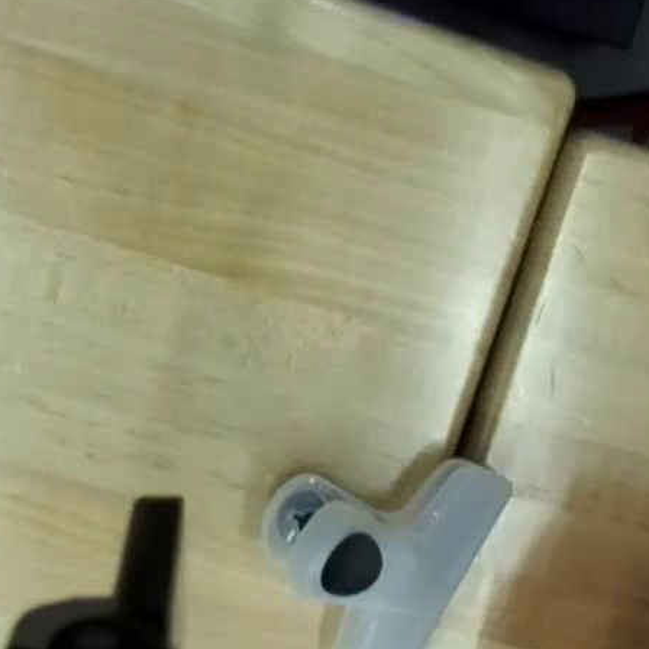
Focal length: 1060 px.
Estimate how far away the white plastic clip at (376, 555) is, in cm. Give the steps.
Real span ≈ 6.9 cm
Edge pixels: (270, 497), (452, 597)
Span in the image = √((452 - 270)² + (597 - 497)²) = 208 px
Distance = focal length × real span / span in the image = 1060 × 6.9 / 208 = 35.2 cm
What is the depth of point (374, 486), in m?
0.37
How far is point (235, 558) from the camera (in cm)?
36.9
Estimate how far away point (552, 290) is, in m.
0.36
